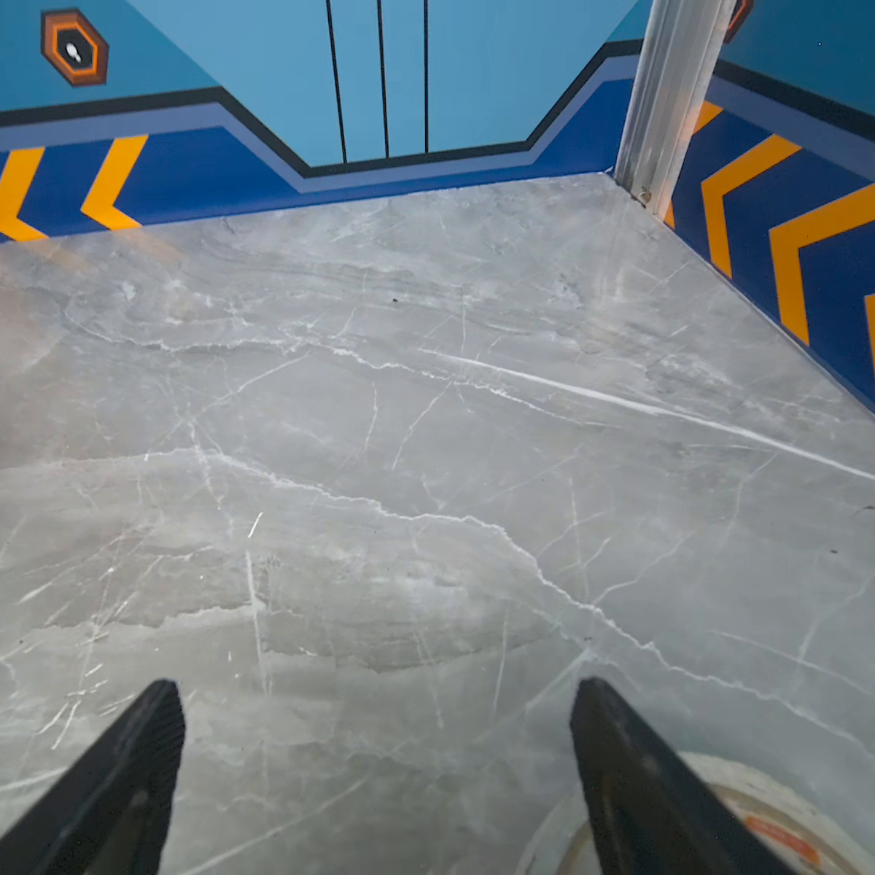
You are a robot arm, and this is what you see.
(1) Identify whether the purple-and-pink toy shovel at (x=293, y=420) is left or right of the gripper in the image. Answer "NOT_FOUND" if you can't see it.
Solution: NOT_FOUND
